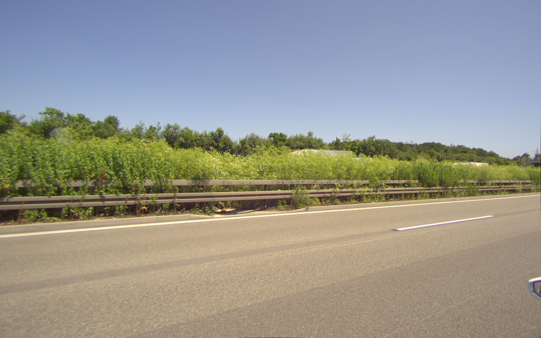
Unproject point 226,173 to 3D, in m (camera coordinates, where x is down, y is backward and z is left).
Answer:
(0.10, -11.24, 1.88)

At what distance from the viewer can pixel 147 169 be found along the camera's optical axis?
353 inches

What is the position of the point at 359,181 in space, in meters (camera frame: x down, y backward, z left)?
(0.49, -13.26, -4.16)

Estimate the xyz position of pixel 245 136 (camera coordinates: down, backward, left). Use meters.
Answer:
(-4.68, -38.75, 3.77)

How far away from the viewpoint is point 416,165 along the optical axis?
16735mm

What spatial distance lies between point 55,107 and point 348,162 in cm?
3128

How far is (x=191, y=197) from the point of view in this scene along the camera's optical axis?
943 centimetres

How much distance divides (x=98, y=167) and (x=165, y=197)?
81.8 inches

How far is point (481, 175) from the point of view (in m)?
20.9

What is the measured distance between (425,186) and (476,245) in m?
12.3

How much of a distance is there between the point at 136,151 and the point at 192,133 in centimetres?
2867

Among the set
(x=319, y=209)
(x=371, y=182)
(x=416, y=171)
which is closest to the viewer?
(x=319, y=209)

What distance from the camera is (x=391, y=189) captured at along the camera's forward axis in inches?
602

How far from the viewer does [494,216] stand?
1014 centimetres

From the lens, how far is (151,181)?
29.3ft

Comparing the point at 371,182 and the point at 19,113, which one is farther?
the point at 19,113

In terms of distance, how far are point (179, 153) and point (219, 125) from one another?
28.7 m

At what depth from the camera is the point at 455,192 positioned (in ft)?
62.0

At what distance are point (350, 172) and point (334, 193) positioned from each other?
1669 mm

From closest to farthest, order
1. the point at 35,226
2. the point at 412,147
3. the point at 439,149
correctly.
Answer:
the point at 35,226 < the point at 412,147 < the point at 439,149

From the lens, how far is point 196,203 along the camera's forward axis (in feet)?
34.8

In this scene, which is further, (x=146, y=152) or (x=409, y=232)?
(x=146, y=152)

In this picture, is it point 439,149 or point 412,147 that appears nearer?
point 412,147
